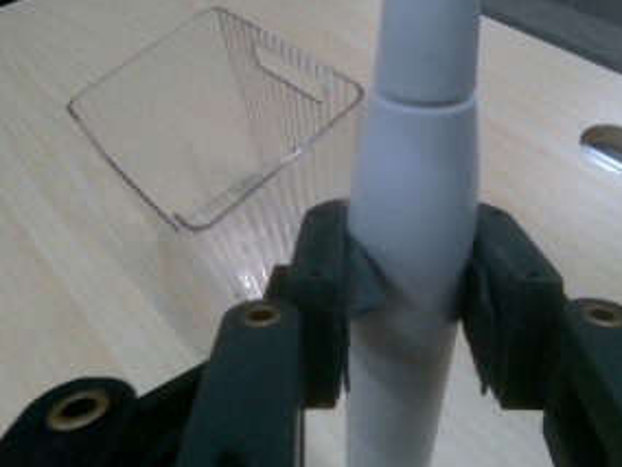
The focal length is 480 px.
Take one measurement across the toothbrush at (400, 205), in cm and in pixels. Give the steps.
Physical size ~ 2.3 cm
Endpoints: (349, 204), (476, 207)
Size in the image = sqrt((476 - 349)**2 + (207 - 204)**2) = 127 px
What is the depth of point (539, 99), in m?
0.37
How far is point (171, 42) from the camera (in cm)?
23.7
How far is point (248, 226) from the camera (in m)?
0.19
